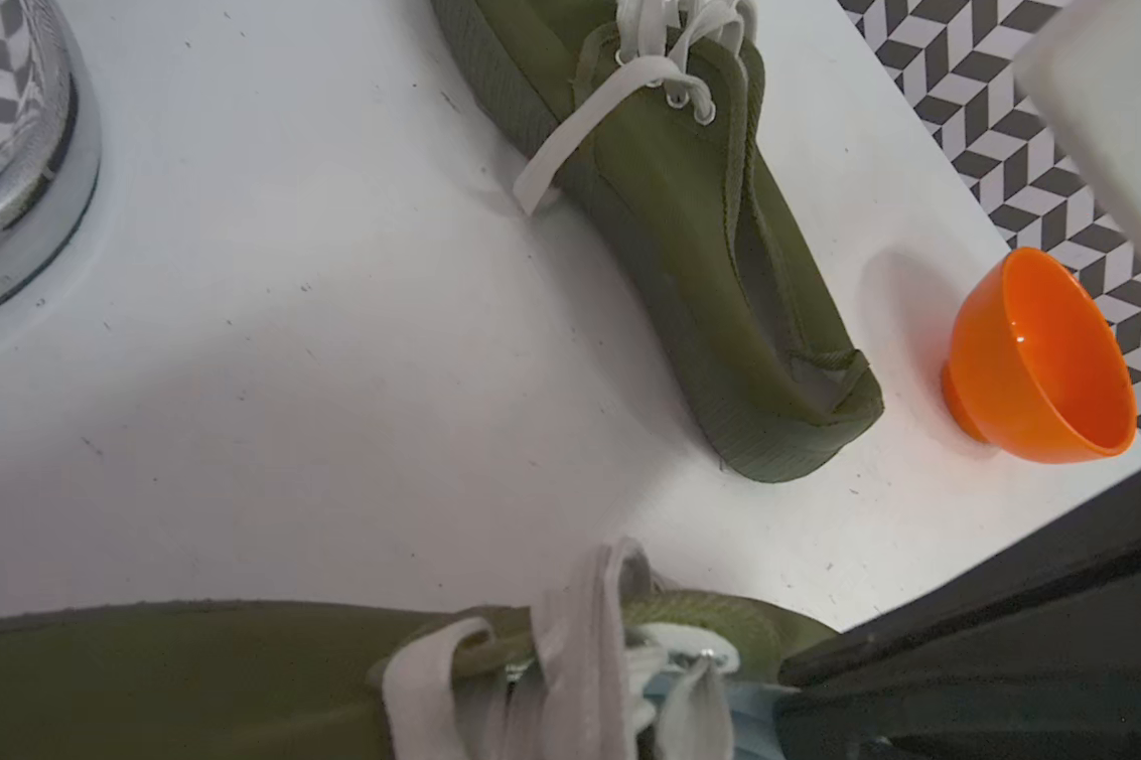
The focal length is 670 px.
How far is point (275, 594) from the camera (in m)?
0.184
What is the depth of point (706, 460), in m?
0.280
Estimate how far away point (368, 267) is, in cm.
23.3
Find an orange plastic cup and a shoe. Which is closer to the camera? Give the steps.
Orange plastic cup: at (1001, 376), depth ~ 32.6 cm
Shoe: at (611, 74), depth ~ 24.8 cm
Compare the depths: 24.8 < 32.6
Answer: shoe
